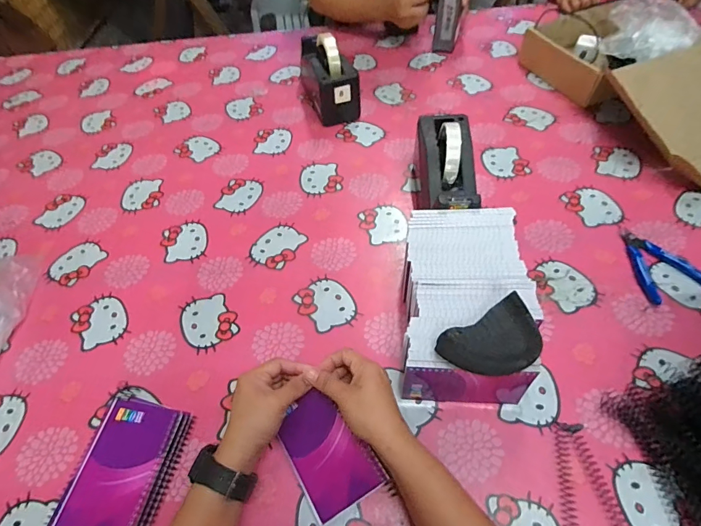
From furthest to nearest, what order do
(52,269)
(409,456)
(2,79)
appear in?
1. (2,79)
2. (52,269)
3. (409,456)

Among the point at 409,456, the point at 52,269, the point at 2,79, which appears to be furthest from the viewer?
the point at 2,79

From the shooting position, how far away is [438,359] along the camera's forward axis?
0.401 meters

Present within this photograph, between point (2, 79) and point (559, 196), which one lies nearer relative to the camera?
point (559, 196)

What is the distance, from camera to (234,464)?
14.16 inches

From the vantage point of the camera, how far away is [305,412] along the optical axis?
0.421 metres

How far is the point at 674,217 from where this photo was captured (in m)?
0.606

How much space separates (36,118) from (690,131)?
129.4 centimetres

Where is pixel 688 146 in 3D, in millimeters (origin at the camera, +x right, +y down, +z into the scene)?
(569, -195, 693)

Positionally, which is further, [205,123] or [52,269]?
[205,123]

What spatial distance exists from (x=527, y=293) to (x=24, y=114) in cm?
109.0

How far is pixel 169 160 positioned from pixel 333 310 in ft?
1.544

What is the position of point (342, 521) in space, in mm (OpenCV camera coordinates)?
(-8, 262, 386)

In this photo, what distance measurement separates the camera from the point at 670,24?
778 mm

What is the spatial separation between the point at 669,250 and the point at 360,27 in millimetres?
869

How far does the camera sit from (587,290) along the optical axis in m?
0.532

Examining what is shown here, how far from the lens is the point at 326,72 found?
739 mm

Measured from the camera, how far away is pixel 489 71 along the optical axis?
882 mm

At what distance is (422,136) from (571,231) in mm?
261

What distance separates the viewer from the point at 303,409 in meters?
0.422

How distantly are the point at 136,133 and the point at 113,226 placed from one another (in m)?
0.258

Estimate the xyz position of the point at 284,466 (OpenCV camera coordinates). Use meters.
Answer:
(-0.071, 0.218, 0.410)

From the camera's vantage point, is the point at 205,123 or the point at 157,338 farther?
the point at 205,123
